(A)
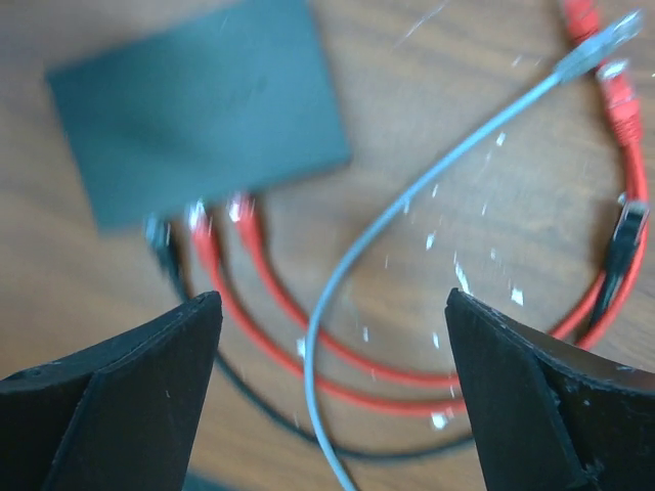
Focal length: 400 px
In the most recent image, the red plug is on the right.
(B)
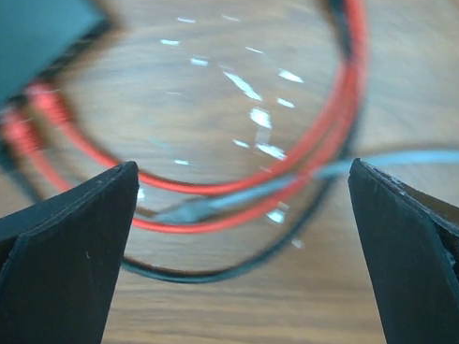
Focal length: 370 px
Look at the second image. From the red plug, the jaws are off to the right as seen in the photo.
